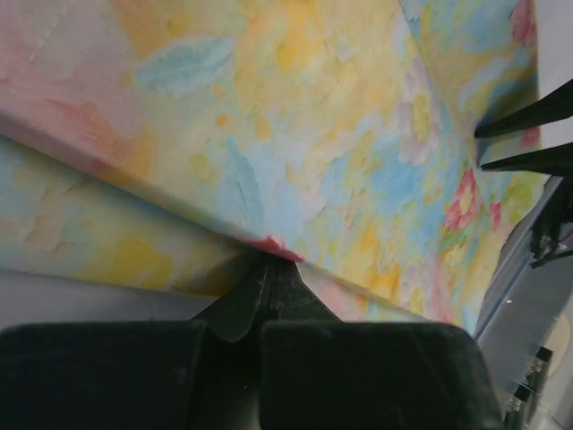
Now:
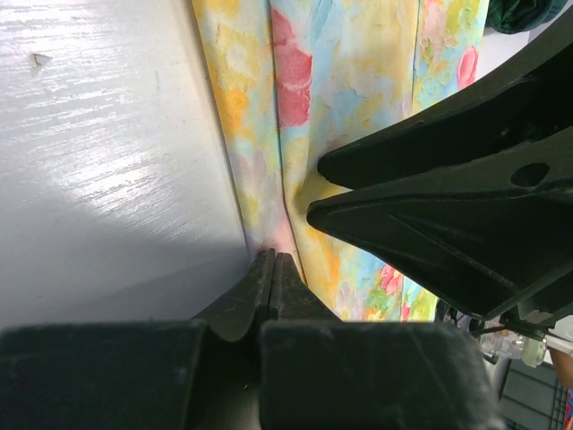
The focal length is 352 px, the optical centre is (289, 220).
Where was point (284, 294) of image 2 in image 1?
on the gripper
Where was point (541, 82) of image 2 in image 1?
out of view
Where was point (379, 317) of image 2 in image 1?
[444, 257]
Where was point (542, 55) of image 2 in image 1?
moved
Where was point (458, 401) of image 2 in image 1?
on the gripper
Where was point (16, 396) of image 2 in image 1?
on the gripper
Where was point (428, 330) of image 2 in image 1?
on the gripper
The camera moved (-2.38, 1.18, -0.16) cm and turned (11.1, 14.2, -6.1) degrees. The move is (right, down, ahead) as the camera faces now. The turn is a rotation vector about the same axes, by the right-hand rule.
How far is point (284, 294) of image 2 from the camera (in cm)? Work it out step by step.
Match in image 1: it moves with the camera, so can't triangulate
Estimated depth ≈ 9.5 cm
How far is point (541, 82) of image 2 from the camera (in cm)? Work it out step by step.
Match in image 1: out of view, so can't triangulate
Estimated depth ≈ 10.5 cm
